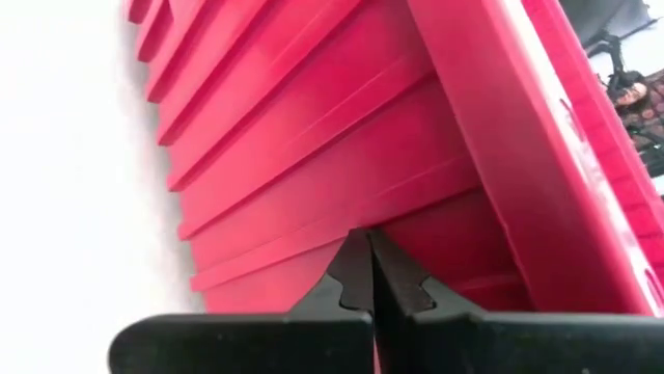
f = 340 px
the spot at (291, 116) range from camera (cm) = 13
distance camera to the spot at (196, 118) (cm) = 18
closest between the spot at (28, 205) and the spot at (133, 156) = spot at (28, 205)
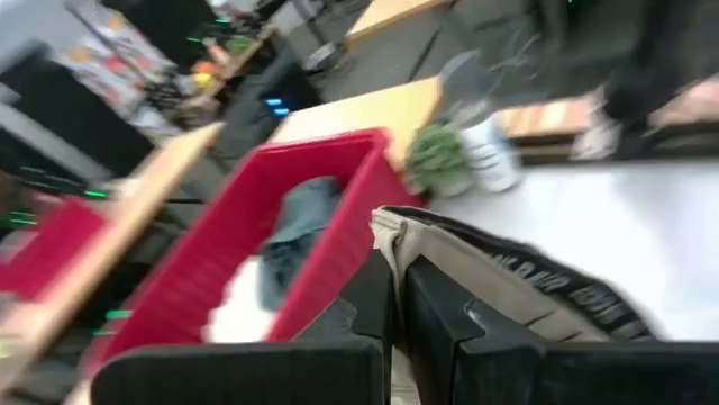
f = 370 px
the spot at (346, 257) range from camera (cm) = 56
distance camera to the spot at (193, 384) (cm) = 4
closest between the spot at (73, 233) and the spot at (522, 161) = spot at (522, 161)
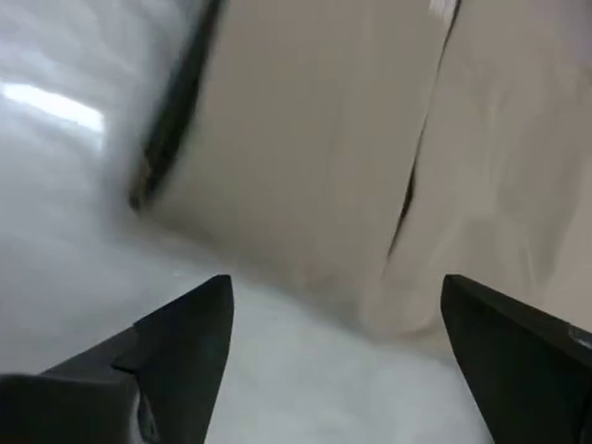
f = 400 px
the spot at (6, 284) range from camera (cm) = 10
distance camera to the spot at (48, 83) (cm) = 11
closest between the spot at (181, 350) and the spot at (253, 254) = spot at (181, 350)
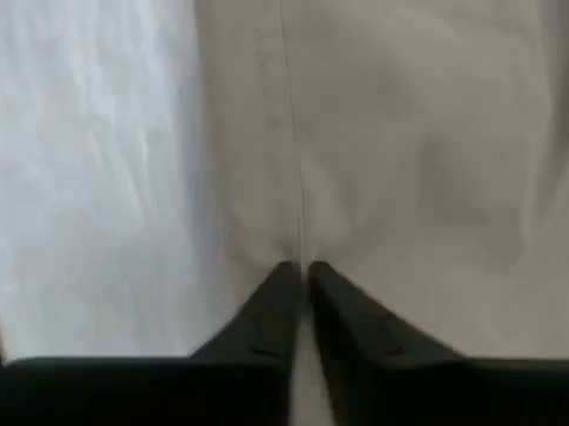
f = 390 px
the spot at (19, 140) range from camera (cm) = 13
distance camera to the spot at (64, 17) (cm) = 13
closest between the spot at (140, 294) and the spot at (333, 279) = spot at (333, 279)
